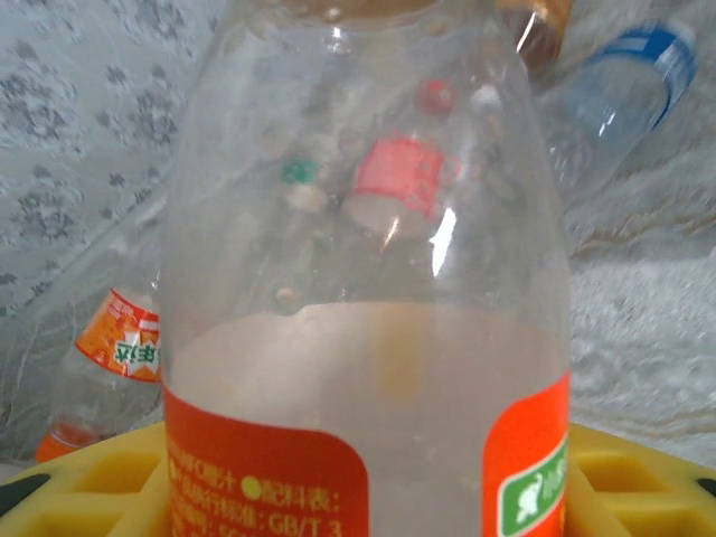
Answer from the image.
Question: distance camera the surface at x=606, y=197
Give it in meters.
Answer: 0.291 m

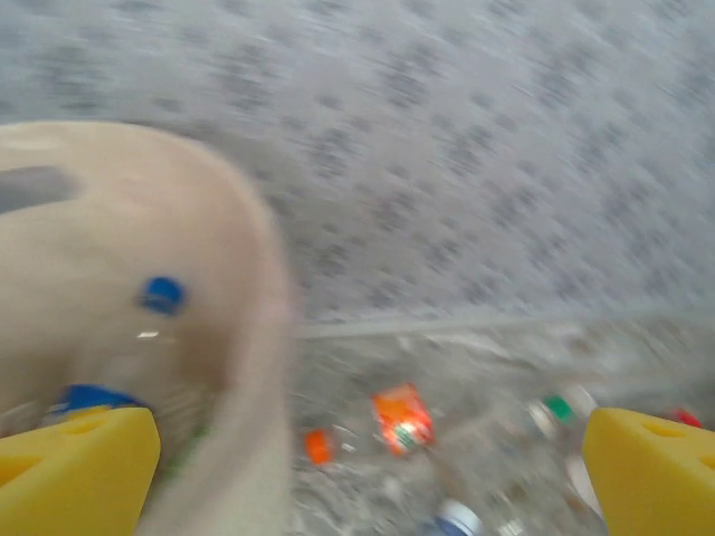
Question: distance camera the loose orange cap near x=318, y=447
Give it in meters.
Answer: 0.403 m

